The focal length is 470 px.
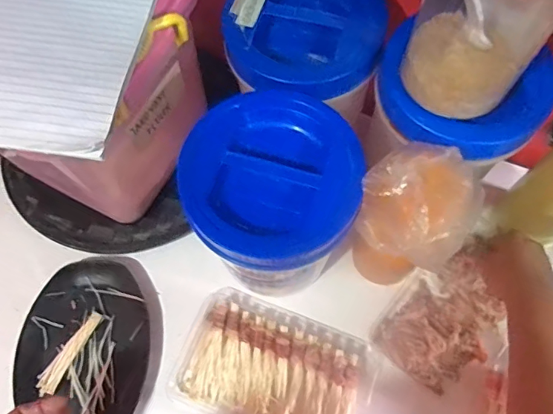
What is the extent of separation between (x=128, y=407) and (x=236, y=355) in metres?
0.140

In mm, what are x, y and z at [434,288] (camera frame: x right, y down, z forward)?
(203, 105, 602)

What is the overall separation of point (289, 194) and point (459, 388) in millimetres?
331

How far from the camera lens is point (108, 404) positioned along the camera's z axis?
0.554 metres

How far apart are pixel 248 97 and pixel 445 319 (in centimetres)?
35.4

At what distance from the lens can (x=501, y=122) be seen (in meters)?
0.435

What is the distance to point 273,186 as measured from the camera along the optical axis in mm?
427

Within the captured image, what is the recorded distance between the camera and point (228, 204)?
41.6cm

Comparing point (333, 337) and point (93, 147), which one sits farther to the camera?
point (333, 337)

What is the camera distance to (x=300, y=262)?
0.408 meters

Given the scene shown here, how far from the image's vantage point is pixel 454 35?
1.375 ft

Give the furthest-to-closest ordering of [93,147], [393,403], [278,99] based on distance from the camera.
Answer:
[393,403] > [278,99] > [93,147]

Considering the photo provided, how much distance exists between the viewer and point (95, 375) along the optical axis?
22.19 inches

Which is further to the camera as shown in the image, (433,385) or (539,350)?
(433,385)

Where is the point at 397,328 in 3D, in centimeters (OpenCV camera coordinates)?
(14.3, 14.3, 55.4)

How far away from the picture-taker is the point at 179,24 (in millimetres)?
442

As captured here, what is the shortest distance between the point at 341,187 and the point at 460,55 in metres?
0.155

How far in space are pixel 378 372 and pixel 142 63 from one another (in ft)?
1.383

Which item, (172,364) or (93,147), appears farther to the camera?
(172,364)

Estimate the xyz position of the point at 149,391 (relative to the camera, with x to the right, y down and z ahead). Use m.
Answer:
(-0.151, 0.221, 0.556)

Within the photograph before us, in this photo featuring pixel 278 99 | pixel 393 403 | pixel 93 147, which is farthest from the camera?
pixel 393 403

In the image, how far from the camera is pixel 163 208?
634 mm

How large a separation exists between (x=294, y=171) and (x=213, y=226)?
0.090m
